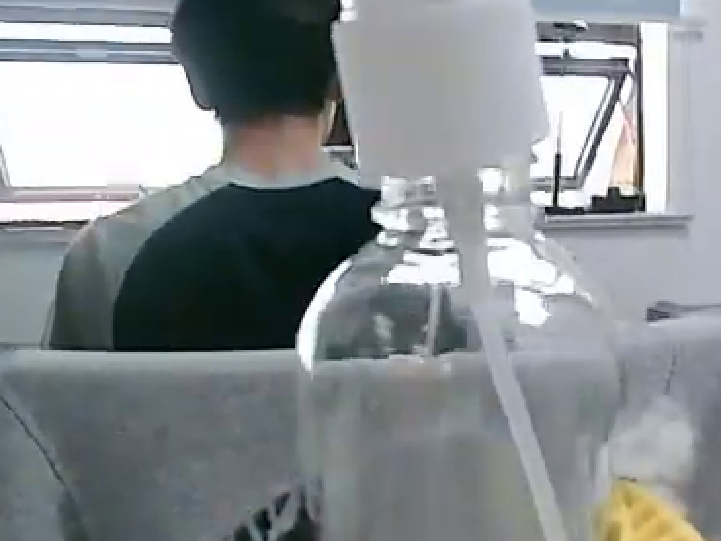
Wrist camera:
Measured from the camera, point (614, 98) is 2.29 m away.
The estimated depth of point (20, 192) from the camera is 2.13 m.
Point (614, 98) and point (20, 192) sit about 1.48 m from each other.
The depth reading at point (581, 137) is 2.29 m.
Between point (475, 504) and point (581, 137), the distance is 2.29 m.
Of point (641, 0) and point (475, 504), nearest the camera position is point (475, 504).
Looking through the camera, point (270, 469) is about 0.51 m away.
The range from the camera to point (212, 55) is 0.93 m.
